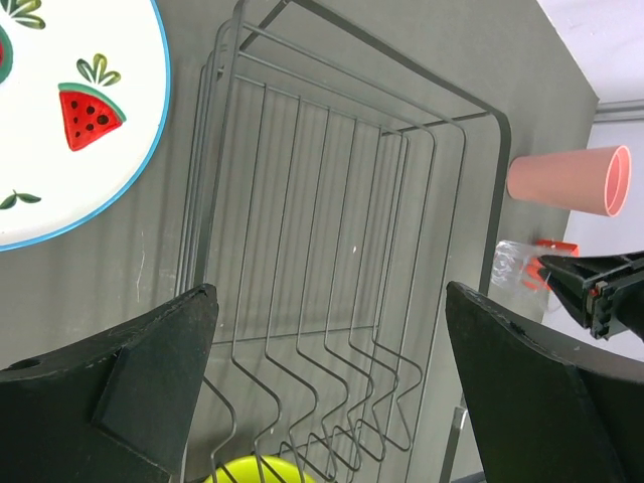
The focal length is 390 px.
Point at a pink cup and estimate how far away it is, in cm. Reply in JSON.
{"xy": [585, 180], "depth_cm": 47.1}
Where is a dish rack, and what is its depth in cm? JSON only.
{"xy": [320, 213], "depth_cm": 35.8}
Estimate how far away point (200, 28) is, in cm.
26.6
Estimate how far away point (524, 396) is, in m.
0.087
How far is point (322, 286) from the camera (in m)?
0.373
